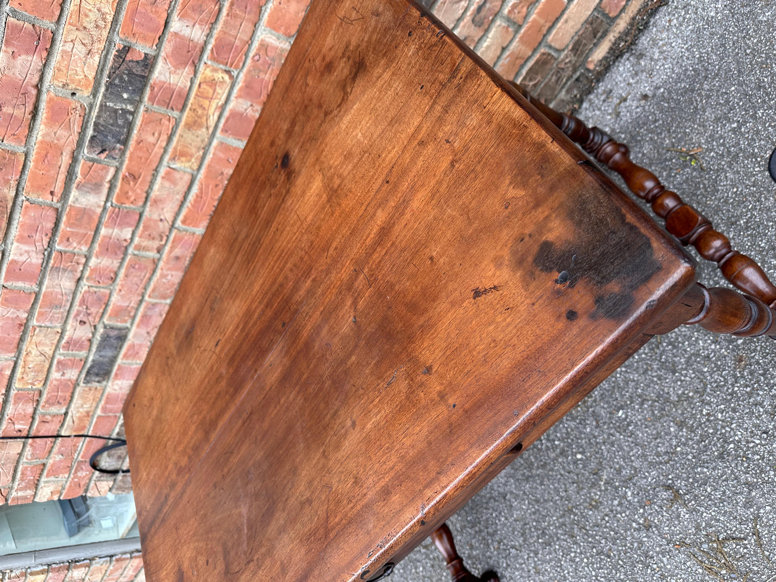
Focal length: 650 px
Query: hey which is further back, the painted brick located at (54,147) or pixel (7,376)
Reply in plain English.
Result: Of the painted brick located at (54,147) and pixel (7,376), the one farther from the camera is pixel (7,376).
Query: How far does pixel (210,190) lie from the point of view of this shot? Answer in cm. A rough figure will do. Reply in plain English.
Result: The depth of pixel (210,190) is 140 cm.
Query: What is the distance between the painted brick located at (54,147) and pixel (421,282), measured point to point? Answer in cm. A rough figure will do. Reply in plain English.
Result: Measured point to point, the painted brick located at (54,147) and pixel (421,282) are 83 cm apart.
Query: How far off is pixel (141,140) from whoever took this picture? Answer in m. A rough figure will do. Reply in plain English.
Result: Along the camera's viewing axis, pixel (141,140) is 1.29 m out.
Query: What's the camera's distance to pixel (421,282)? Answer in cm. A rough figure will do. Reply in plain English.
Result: Measured from the camera, pixel (421,282) is 83 cm away.
